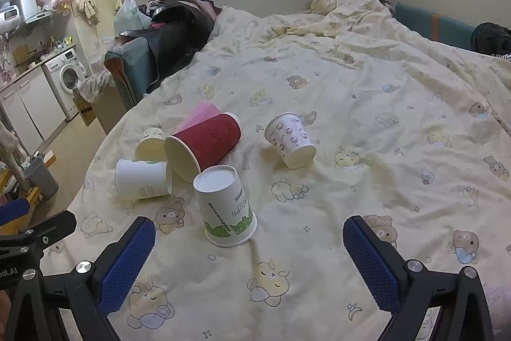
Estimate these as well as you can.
Making a two-panel strip of the bear-print cup at pixel <291, 140> and the white cup at pixel <143, 179> arranged as they are in the photo, which panel goes on the left, the white cup at pixel <143, 179> or the bear-print cup at pixel <291, 140>?
the white cup
If the arm swaps the places of the red ribbed cup at pixel <202, 144> and the bear-print cup at pixel <291, 140>, which way does the red ribbed cup at pixel <202, 144> travel in the image, right or left?
right
